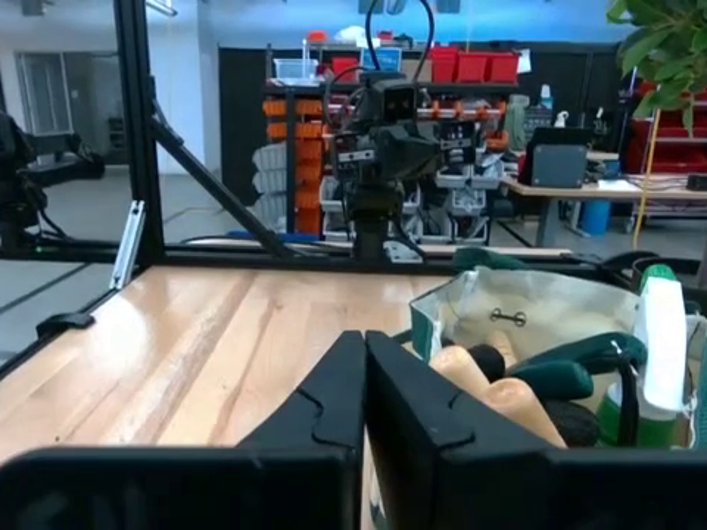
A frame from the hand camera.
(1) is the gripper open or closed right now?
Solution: It looks closed, with the two black fingers meeting at the tips.
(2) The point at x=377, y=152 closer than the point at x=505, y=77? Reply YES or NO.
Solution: YES
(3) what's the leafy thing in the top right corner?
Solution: It's part of a plant with green leaves.
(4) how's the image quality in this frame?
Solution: It's well lit and clear enough to make things out, though a bit soft, with some glare on the left of the wooden tabletop.
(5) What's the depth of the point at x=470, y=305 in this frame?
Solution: 0.33m
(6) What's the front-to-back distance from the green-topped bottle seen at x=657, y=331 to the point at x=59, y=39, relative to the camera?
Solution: 3.91m
